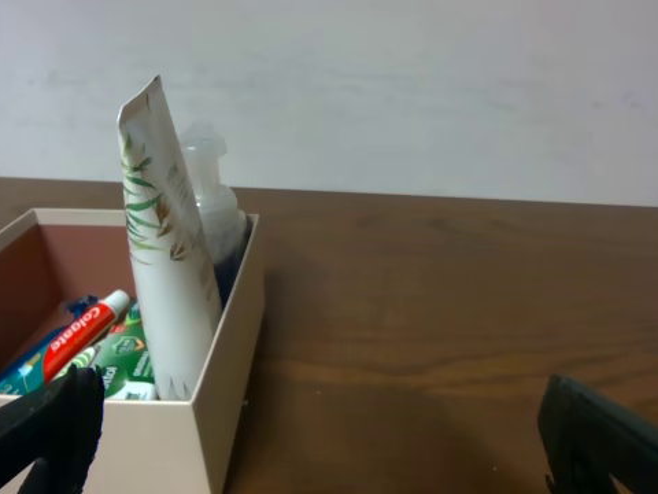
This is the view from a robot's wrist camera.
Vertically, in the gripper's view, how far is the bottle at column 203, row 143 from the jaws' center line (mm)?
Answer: Up 14 mm.
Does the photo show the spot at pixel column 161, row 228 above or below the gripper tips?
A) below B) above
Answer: B
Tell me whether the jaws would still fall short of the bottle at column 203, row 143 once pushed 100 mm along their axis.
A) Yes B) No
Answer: A
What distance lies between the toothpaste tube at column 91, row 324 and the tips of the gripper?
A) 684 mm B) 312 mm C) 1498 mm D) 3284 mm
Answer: B
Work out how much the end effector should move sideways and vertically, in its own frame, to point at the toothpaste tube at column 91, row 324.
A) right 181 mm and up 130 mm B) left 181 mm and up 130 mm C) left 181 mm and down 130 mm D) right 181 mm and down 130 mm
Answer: C
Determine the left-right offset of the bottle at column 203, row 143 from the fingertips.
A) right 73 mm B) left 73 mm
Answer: B
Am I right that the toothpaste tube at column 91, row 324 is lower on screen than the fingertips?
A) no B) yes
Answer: A
